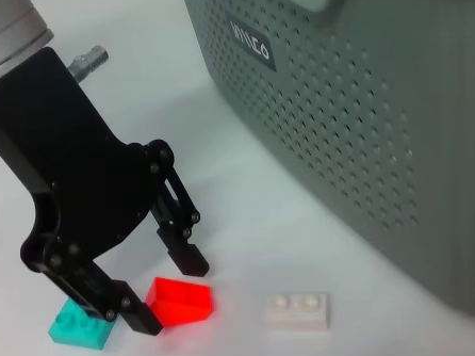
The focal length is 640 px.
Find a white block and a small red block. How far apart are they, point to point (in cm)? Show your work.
White block: at (299, 310), depth ≈ 33.1 cm
Small red block: at (176, 302), depth ≈ 34.5 cm
Offset in the image plane ≈ 6.4 cm
Depth offset = 34.5 - 33.1 = 1.4 cm
Straight-line distance = sqrt(offset in the image plane^2 + depth offset^2) = sqrt(6.4^2 + 1.4^2) = 6.6 cm
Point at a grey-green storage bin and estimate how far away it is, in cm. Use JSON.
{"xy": [406, 89], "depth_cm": 24.5}
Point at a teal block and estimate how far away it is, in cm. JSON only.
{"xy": [74, 328], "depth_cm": 35.7}
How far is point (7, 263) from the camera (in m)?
0.422
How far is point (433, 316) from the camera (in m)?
0.320
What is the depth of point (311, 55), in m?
0.301
